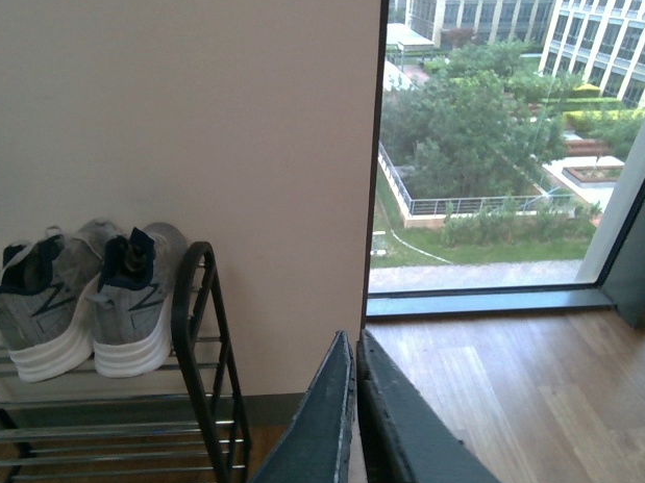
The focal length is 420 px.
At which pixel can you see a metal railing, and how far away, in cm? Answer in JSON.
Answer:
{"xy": [477, 207], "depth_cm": 111.6}

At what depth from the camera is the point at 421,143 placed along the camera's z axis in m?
0.977

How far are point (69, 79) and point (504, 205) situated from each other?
3.336 ft

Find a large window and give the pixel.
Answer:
(486, 150)

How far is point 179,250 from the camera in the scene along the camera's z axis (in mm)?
583

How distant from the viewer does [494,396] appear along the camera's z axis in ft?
3.450

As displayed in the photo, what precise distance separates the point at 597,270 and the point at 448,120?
2.530ft

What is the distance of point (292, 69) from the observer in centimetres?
54.0

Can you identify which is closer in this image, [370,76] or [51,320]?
[51,320]

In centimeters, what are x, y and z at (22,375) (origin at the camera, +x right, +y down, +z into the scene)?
(-32.4, 14.5, 43.9)

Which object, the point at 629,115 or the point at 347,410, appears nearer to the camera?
the point at 347,410

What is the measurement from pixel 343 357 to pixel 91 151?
1.963ft

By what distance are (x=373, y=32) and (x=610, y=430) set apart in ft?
3.422

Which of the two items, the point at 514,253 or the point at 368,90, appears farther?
the point at 514,253

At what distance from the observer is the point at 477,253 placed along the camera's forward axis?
1216mm

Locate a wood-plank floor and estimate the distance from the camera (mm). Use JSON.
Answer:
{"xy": [507, 401], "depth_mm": 1037}

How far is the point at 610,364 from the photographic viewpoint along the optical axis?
1149 mm

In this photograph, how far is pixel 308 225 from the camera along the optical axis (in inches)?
26.02

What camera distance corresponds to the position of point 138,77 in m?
0.526

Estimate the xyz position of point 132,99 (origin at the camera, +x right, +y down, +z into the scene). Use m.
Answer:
(-0.247, -0.185, 0.539)
